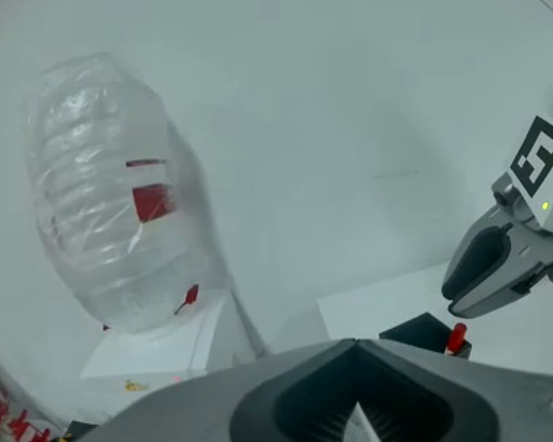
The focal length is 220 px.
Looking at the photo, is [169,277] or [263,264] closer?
[169,277]

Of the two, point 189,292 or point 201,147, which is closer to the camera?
point 189,292

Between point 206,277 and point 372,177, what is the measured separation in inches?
20.34

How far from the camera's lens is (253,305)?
61.6 cm

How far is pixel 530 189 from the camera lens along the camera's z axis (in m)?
0.088

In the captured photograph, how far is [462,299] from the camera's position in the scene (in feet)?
0.490

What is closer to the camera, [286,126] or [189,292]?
[189,292]

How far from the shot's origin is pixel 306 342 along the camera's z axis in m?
0.646

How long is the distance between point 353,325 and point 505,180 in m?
0.436

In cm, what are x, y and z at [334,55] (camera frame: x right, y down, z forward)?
(12.0, -43.5, 48.6)

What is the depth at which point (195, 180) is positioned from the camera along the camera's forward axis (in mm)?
549

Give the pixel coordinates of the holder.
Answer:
(418,332)

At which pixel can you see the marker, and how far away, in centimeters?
[459,338], 14.5 centimeters

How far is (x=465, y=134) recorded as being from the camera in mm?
518

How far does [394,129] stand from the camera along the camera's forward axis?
52.4 centimetres

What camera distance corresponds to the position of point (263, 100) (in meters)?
0.513

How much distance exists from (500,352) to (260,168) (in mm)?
691

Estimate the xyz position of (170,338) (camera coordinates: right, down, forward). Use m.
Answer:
(-0.218, 0.220, 0.406)

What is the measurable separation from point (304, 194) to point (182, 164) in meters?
0.307
